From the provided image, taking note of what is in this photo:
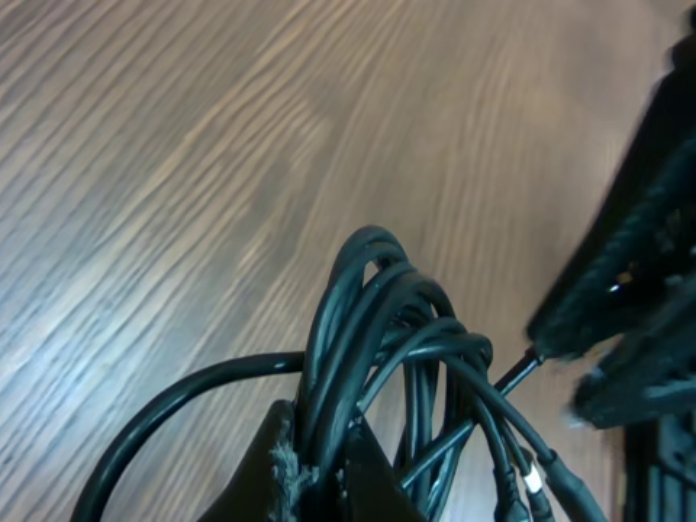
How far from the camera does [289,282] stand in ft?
0.91

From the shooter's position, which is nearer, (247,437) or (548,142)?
(247,437)

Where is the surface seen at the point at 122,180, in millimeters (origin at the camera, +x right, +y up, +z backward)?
(-124, 44, -253)

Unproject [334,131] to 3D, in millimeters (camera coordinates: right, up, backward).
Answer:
(-10, 92, -334)

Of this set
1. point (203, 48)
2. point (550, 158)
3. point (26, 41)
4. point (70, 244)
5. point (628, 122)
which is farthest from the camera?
point (628, 122)

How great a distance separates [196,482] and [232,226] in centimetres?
13.6

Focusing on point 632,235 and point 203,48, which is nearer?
point 632,235

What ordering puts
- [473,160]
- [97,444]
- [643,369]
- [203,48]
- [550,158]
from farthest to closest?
[550,158] > [473,160] > [203,48] > [97,444] > [643,369]

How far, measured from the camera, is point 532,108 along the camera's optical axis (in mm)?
455

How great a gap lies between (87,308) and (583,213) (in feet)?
1.31

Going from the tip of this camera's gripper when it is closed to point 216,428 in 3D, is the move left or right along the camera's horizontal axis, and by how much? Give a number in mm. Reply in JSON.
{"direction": "left", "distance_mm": 59}

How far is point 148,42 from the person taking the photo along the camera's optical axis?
0.29m

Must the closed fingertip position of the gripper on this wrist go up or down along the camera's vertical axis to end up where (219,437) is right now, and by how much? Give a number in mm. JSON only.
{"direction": "down", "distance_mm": 53}

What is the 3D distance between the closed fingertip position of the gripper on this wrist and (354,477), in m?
0.03

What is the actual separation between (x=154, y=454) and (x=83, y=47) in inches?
9.25

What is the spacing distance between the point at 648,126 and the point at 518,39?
42.7 cm

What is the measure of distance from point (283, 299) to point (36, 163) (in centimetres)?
14.8

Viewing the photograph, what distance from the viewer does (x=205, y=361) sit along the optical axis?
23.8 cm

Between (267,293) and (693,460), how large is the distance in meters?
0.31

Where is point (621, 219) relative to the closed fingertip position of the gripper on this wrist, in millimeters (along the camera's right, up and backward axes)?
(73, 44, -25)

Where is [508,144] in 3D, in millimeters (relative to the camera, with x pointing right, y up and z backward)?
(139, 102, -418)

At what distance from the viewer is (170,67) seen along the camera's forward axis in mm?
293

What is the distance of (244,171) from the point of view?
289 mm

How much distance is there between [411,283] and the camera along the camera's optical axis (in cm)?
11.2

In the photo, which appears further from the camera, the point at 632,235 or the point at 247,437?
the point at 247,437

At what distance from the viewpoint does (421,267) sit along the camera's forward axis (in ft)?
1.06

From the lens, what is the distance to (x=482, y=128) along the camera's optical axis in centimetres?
40.9
